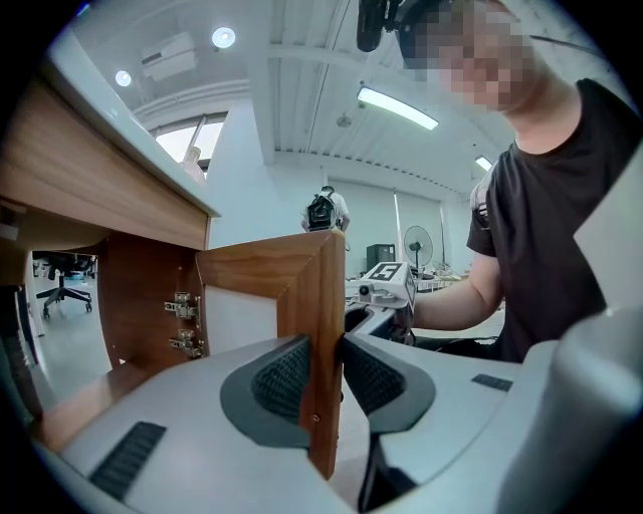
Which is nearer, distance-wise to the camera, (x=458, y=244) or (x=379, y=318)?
(x=379, y=318)

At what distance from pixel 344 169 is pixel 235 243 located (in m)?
2.54

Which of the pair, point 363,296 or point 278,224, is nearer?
point 363,296

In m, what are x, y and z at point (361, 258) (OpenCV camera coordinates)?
(0.763, 0.017, 3.102)

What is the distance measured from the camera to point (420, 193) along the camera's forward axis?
338.3cm

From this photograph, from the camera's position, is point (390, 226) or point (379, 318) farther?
point (390, 226)

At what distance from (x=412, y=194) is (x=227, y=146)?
4.47m

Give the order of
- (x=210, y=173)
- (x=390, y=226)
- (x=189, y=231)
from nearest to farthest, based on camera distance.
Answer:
(x=189, y=231), (x=210, y=173), (x=390, y=226)

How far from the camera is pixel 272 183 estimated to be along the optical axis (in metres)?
2.57

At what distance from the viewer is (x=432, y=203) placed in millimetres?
3677

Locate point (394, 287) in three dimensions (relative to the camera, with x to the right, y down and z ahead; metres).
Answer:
(0.110, 0.047, 0.224)

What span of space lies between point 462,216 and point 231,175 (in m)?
6.38

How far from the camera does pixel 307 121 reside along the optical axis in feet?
6.05

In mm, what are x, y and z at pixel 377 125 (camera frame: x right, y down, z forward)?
(825, -2070, 1860)

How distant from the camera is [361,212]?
10.394ft

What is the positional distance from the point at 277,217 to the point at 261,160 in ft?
4.10

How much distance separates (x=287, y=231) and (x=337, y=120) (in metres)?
1.84

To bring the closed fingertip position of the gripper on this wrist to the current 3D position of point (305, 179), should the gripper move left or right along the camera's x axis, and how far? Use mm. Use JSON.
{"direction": "left", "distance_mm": 364}

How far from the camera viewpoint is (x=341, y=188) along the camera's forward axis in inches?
121.28

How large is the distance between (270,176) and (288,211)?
2.611ft

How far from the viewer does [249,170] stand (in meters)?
2.47

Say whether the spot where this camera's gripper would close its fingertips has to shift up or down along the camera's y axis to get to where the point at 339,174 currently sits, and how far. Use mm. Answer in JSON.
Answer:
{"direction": "up", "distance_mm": 1787}

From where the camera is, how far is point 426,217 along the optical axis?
11.786ft

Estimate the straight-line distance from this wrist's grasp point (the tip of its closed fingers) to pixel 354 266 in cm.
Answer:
300.1

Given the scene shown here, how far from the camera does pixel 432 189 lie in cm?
346.0

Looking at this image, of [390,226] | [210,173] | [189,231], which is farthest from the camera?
[390,226]

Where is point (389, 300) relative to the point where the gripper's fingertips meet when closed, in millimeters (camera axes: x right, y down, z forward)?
(94, 14, 114)
